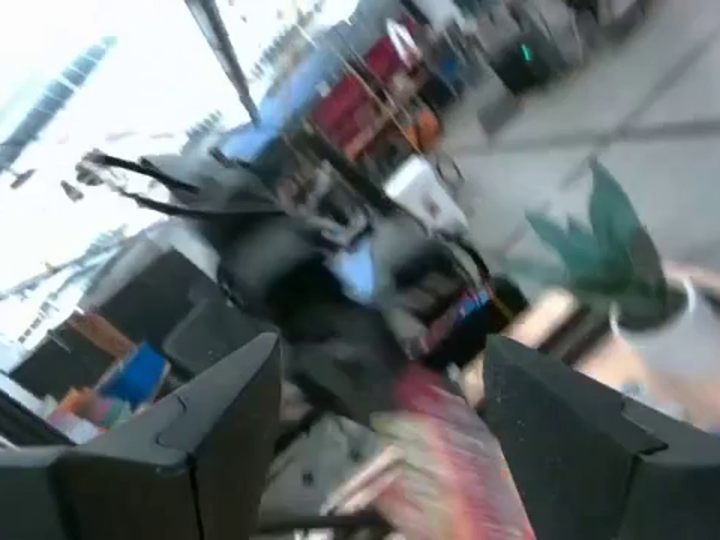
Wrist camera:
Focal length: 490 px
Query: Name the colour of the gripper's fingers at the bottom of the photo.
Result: The gripper's fingers are black.
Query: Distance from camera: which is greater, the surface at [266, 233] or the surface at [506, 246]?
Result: the surface at [506, 246]
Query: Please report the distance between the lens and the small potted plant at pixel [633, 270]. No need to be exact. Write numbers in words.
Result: fifty-two centimetres
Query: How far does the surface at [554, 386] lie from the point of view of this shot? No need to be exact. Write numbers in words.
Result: eight centimetres
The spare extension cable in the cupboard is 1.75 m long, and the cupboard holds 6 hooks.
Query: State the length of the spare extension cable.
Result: 1.75 m
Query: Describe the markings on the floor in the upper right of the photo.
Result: Dark straight lines across grey
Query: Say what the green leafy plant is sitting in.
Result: The plant is in a white pot.
